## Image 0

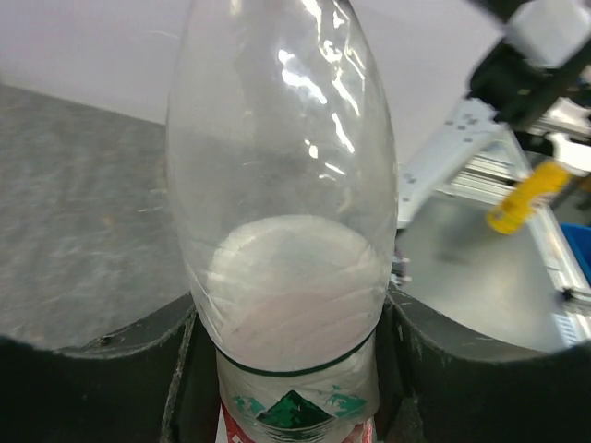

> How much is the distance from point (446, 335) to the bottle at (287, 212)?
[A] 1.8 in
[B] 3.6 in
A
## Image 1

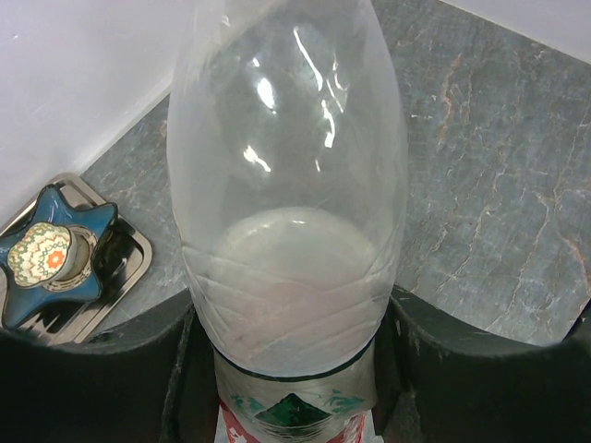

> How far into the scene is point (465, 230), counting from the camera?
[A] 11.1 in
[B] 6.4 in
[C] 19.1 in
C
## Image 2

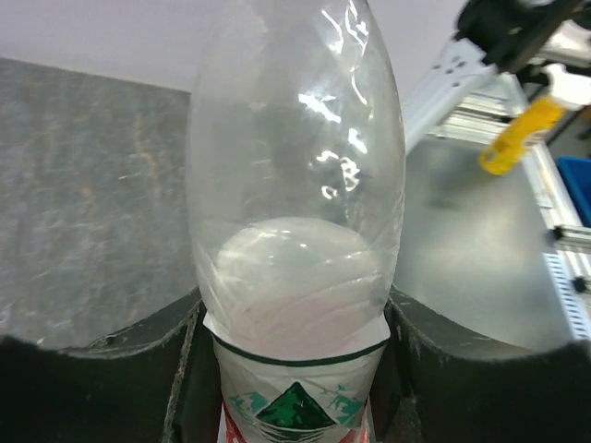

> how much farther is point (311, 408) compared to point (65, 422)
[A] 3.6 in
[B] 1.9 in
B
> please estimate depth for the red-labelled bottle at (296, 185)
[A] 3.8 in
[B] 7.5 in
A
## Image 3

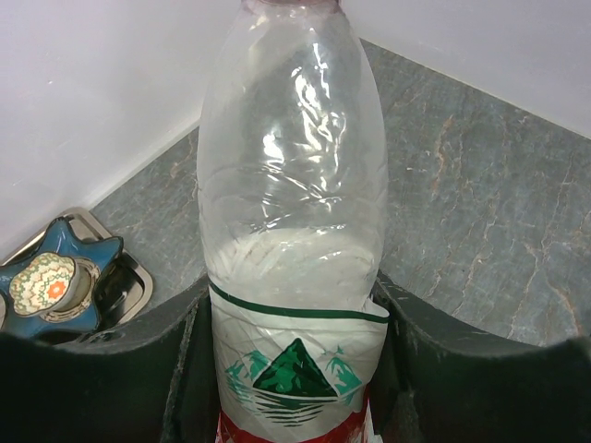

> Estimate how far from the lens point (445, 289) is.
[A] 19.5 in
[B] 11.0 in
A
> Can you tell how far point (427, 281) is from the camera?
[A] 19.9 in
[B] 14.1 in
A
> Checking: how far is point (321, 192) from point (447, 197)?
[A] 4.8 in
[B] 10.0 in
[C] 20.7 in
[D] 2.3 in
C
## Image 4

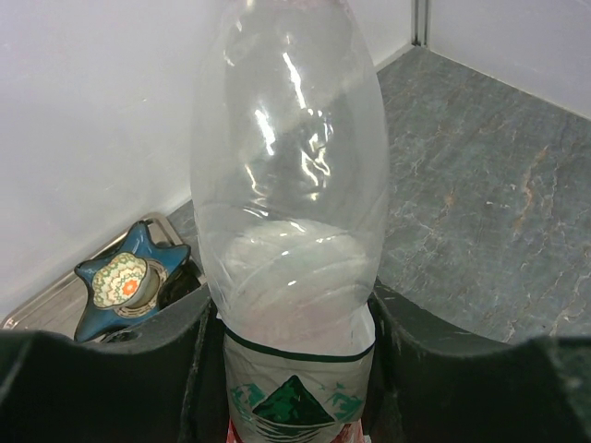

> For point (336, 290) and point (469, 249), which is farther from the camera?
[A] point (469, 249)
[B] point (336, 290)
A
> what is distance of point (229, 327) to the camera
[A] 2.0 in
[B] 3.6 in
B
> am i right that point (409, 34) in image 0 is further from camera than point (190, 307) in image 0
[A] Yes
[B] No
A
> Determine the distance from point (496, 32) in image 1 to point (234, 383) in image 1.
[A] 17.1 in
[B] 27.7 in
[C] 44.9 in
B
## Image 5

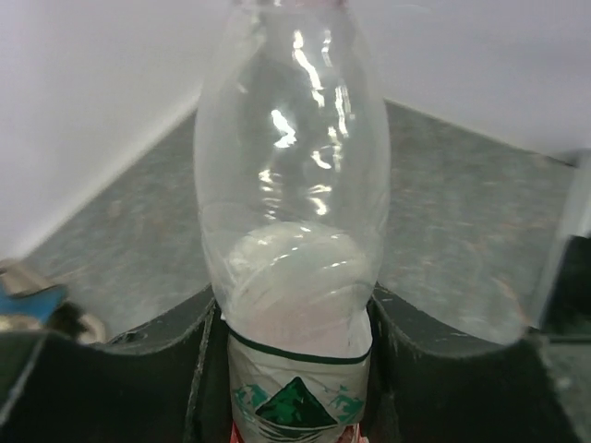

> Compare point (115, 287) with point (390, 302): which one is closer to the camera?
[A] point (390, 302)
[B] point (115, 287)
A
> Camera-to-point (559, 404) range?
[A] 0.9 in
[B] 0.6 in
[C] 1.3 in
C
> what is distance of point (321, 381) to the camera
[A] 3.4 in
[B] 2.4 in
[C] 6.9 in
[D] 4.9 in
A
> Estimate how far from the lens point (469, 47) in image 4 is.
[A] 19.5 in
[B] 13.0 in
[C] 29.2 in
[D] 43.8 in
C
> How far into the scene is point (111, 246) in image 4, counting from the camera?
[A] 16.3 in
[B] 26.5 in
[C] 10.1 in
B
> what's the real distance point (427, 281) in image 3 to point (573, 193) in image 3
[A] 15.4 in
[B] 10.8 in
B
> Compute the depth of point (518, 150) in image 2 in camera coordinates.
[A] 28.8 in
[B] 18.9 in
A
